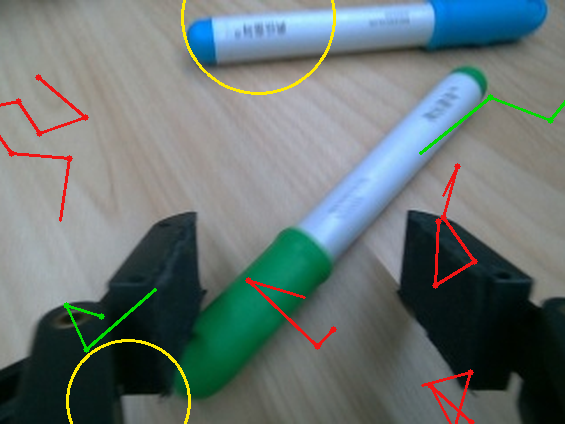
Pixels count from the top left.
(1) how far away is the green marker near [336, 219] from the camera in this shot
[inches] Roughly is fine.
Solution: ~4 inches.
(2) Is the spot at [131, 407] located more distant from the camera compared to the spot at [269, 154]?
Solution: No.
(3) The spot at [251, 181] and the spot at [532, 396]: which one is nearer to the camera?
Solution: The spot at [532, 396].
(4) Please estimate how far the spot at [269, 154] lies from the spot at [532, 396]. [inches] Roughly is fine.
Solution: ~4 inches.
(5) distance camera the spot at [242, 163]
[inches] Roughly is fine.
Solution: ~5 inches.
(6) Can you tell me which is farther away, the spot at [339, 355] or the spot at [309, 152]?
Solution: The spot at [309, 152].
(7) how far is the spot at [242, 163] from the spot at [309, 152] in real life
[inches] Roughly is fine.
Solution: ~1 inch.
